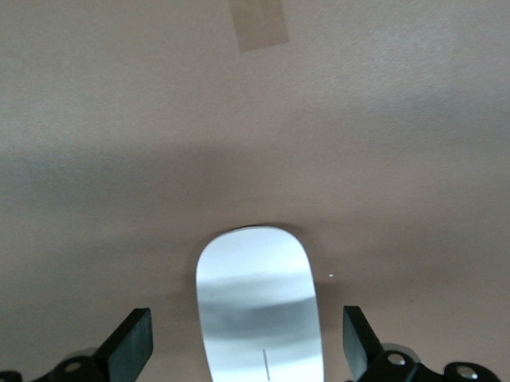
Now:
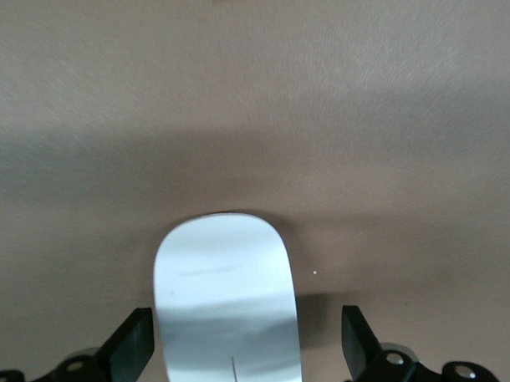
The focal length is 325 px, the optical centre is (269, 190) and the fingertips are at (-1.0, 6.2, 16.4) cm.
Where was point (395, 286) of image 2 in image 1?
[401, 285]
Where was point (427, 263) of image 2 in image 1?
[428, 264]
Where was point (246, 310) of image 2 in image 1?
[273, 309]
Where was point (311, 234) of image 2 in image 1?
[327, 241]
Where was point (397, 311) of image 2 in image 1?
[403, 307]
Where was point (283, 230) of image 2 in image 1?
[304, 239]
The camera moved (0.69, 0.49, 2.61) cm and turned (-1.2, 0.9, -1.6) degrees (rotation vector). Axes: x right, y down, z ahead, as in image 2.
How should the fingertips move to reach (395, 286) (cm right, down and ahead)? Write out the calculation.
Match in image 1: (401, 285)
Lens distortion: small
With the camera's turn undone = (401, 285) rotated by (1.2, -0.9, 1.6) degrees = (392, 281)
Parallax in y = 281 - 286 = -5 px, too small to triangulate
Depth by eye: about 15.9 cm
Right of the camera = (x - centre x) * depth / focal length = (395 - 269) * 15.9 / 325 = 6.2 cm
Down from the camera = (y - centre y) * depth / focal length = (286 - 190) * 15.9 / 325 = 4.7 cm
From the fingertips = (right, down, depth) - fingertips = (6.2, 4.7, 15.9) - (-1.0, 6.2, 16.4) = (7.2, -1.5, -0.5) cm
Between the fingers? no
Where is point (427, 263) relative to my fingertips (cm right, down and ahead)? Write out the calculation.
Match in image 1: (428, 264)
Lens distortion: small
With the camera's turn undone = (428, 264) rotated by (1.2, -0.9, 1.6) degrees = (419, 261)
Parallax in x = 419 - 427 = -8 px, too small to triangulate
Depth by eye: about 15.7 cm
Right of the camera = (x - centre x) * depth / focal length = (427 - 269) * 15.7 / 325 = 7.6 cm
Down from the camera = (y - centre y) * depth / focal length = (263 - 190) * 15.7 / 325 = 3.5 cm
From the fingertips = (right, down, depth) - fingertips = (7.6, 3.5, 15.7) - (-1.0, 6.2, 16.4) = (8.6, -2.7, -0.7) cm
Between the fingers? no
